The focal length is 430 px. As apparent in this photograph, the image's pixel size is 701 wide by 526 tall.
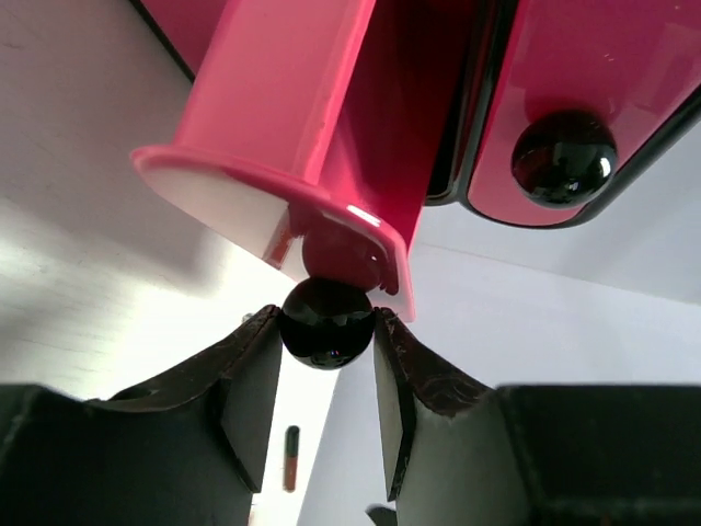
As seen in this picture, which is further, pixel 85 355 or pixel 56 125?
pixel 85 355

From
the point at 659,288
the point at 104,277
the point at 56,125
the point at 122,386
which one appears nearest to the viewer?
the point at 56,125

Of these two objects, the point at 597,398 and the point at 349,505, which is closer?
the point at 597,398

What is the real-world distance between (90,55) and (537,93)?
14.1 centimetres

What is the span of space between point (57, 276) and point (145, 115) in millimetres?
69

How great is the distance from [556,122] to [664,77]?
27 millimetres

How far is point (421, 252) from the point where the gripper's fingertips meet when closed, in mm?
672

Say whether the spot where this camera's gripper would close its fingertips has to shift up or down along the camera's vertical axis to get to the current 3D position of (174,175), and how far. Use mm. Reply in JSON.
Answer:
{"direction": "up", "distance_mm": 36}

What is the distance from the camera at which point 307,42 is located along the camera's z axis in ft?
0.291

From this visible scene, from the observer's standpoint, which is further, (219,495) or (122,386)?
(122,386)

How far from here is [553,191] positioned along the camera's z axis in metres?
0.133

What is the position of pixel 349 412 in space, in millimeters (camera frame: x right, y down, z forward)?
(13, 246, 728)

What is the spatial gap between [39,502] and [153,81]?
0.546ft

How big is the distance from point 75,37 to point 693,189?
548mm

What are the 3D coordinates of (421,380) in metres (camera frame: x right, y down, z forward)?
(0.015, 0.022, 0.082)

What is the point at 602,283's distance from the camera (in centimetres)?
73.4

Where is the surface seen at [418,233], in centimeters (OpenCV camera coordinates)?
(13.7, -5.9, 76.9)

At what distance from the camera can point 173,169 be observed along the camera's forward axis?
8.8 centimetres

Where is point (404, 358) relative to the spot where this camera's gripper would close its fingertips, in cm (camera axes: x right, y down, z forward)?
(1.9, 0.3, -5.5)

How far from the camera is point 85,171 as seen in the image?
146 millimetres

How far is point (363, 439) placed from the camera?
0.713m

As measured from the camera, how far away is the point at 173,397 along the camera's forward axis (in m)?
0.071

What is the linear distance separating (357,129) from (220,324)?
0.488 feet

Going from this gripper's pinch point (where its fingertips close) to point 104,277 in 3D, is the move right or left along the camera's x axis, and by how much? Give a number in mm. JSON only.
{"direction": "left", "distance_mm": 87}

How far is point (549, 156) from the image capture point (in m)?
0.130

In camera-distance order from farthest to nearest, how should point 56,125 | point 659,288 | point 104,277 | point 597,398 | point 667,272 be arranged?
point 659,288 > point 667,272 > point 104,277 > point 56,125 > point 597,398

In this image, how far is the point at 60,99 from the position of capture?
0.131 m
